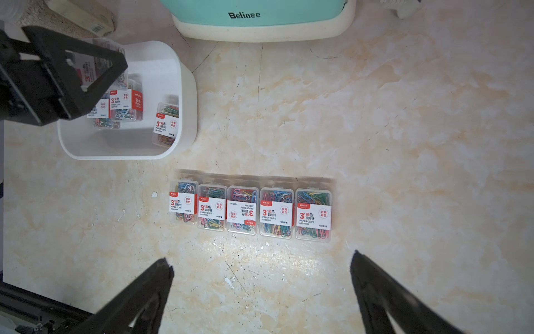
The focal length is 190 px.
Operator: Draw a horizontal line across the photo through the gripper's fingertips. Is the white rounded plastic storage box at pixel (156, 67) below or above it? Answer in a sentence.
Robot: In the photo, the white rounded plastic storage box at pixel (156, 67) is above the gripper's fingertips.
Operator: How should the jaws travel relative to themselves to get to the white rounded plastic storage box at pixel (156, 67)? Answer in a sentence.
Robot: To land the fingertips on the white rounded plastic storage box at pixel (156, 67), translate the gripper 19.0 cm left, 7.9 cm up and 30.5 cm forward.
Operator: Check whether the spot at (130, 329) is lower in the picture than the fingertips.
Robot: Yes.
